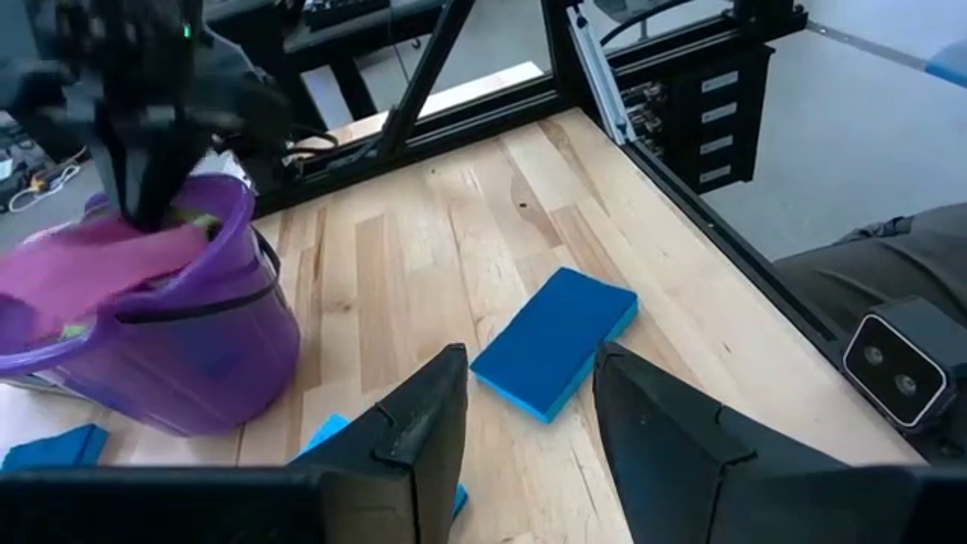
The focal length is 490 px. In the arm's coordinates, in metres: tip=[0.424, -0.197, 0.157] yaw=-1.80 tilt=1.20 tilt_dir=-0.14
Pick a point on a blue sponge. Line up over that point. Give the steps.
Blue sponge: pixel (555, 340)
Spot straight below the gripper: below the picture
Gap right in the picture ≈ -0.003 m
Gap up in the picture ≈ 0.138 m
Picture right, in the arm's axes = (cos(yaw), sin(yaw)) = (cos(-1.80), sin(-1.80)) = (-0.227, -0.974)
Picture up, in the arm's axes = (-sin(yaw), cos(yaw)) = (0.974, -0.227)
Move = gap right × picture right + gap up × picture up = -0.003 × (-0.227, -0.974) + 0.138 × (0.974, -0.227) = (0.135, -0.028) m
Goal = tip + move = (0.424, -0.197) + (0.135, -0.028) = (0.559, -0.225) m
Length of the move = √(0.135² + (-0.028)²) = 0.138 m
Already lined up (within 0.02 m)? 0.138 ≥ 0.02, so no
